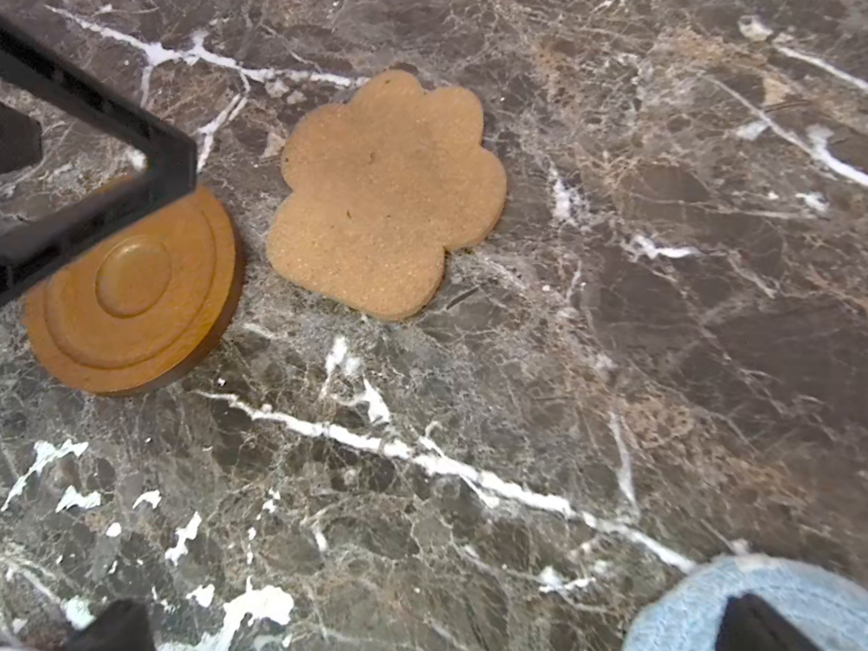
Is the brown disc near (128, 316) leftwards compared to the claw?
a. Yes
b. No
a

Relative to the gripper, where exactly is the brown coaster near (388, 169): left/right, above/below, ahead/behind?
left by 2 cm, up by 1 cm, forward by 22 cm

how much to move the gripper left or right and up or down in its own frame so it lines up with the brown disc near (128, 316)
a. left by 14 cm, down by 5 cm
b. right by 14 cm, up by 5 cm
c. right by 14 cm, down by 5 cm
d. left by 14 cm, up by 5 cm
a

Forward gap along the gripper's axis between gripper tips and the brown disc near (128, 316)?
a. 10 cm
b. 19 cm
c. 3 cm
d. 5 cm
b

